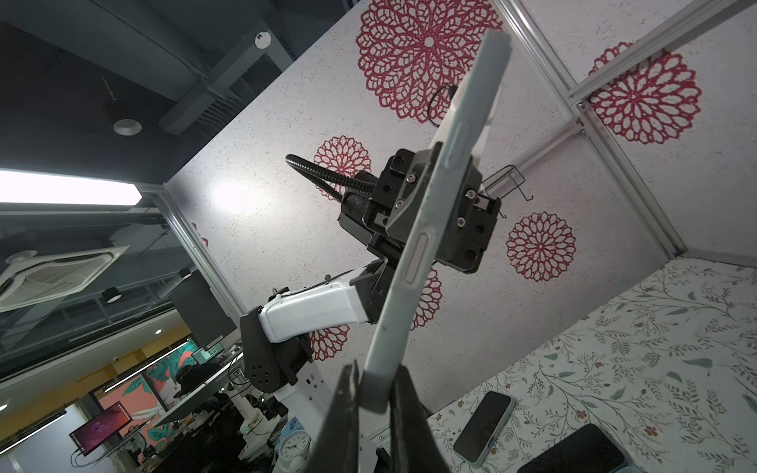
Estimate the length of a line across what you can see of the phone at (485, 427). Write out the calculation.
Physical size ≈ 6.4 cm
Opposite edges: (470, 419), (498, 434)
Size in the image = sqrt((498 - 470)^2 + (434 - 419)^2) = 32 px
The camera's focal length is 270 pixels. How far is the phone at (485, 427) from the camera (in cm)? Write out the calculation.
Depth = focal length * physical size / size in the image = 270 * 6.4 / 32 = 54.0 cm
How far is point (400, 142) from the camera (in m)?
0.709
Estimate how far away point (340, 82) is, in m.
0.719
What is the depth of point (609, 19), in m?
0.481
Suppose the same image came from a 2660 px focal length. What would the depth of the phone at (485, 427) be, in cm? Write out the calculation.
Depth = focal length * physical size / size in the image = 2660 * 6.4 / 32 = 532.0 cm
